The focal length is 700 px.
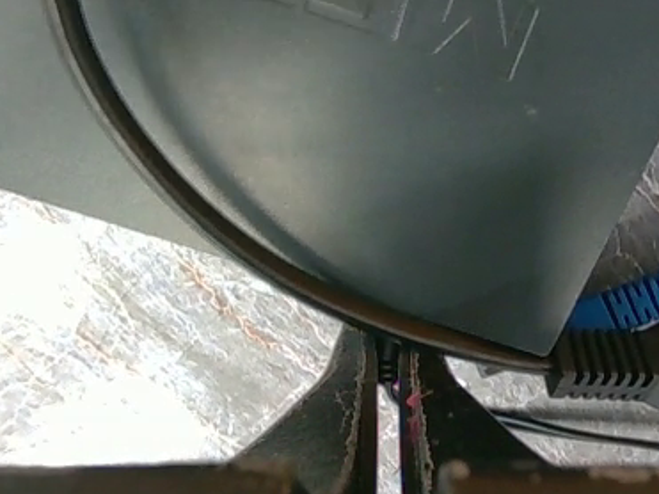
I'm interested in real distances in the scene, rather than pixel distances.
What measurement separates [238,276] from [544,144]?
74 millimetres

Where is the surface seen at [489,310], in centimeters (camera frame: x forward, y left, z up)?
(11.8, -2.8, -1.1)

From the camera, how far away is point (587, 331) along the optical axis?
0.124m

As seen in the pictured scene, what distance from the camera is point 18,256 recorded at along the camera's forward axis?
0.522 feet

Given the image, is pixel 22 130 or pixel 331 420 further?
pixel 22 130

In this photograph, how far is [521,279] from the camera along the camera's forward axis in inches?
4.53

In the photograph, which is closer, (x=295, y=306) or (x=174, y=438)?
(x=295, y=306)

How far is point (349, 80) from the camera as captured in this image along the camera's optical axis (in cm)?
10.4

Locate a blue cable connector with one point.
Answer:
(640,301)

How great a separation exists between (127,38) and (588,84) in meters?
0.069

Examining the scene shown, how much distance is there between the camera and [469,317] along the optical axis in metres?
0.120

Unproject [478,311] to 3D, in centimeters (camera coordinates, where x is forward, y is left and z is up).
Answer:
(11.9, -2.6, -1.1)

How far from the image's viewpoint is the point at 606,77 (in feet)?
0.323

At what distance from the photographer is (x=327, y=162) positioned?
0.110m

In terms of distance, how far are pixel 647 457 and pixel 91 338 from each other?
13.3cm

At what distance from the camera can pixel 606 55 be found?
97mm

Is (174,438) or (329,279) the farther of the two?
(174,438)

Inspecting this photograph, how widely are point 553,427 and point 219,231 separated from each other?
92mm
